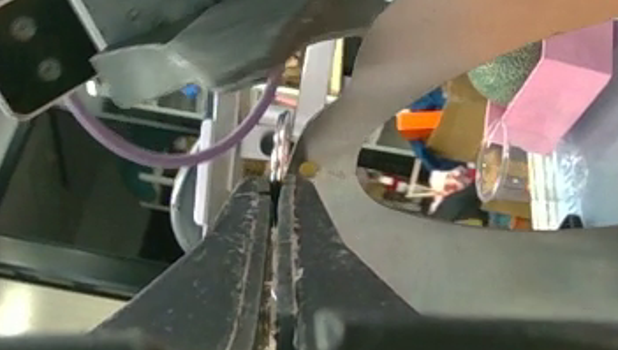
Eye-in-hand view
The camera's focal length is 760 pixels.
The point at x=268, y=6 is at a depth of 19.7 centimeters.
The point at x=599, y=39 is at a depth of 75.5 centimeters.
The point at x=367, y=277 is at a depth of 9.2 centimeters.
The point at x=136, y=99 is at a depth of 25.2 centimeters.
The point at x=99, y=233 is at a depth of 429.1 centimeters.
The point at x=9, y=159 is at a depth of 417.4 centimeters.
